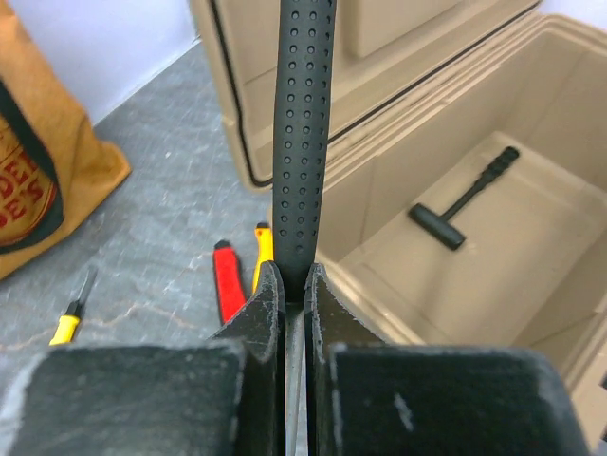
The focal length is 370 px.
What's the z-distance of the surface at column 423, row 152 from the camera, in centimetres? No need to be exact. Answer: Close to 40 centimetres.
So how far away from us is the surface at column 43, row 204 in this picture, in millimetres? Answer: That's 419 millimetres.
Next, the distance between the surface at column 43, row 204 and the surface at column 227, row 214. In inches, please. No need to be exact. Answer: Somewhere around 8 inches.
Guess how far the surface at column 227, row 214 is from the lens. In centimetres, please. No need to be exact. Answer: 50 centimetres.
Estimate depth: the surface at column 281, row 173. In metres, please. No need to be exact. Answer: Estimated at 0.13 metres.
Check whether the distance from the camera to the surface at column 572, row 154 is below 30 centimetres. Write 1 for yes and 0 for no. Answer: 0
